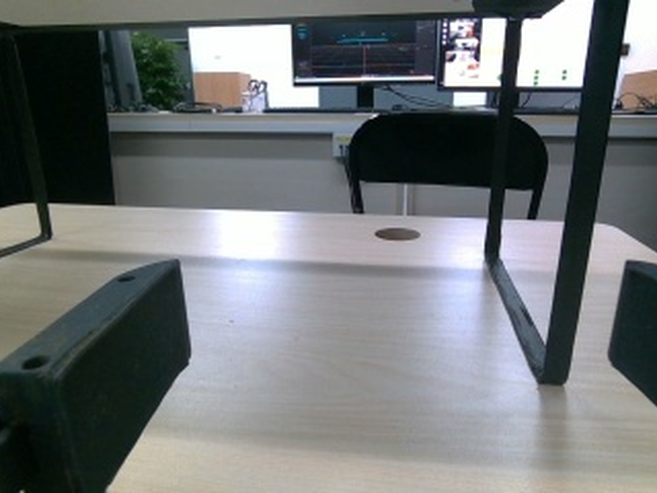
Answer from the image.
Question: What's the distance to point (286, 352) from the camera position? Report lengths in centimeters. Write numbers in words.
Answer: Twenty-seven centimetres.

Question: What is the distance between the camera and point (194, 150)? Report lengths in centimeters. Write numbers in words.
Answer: One hundred seventy centimetres.

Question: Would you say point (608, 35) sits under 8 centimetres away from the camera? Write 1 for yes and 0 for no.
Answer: 0

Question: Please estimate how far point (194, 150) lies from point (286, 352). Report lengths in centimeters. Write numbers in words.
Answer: One hundred fifty-six centimetres.

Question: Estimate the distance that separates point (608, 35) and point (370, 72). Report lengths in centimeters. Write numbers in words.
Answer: One hundred seventy-seven centimetres.

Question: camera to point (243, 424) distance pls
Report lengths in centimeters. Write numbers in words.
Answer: Twenty-one centimetres.

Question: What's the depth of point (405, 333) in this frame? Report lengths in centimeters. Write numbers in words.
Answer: Twenty-nine centimetres.

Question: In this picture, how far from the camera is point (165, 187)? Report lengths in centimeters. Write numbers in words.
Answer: One hundred seventy-seven centimetres.

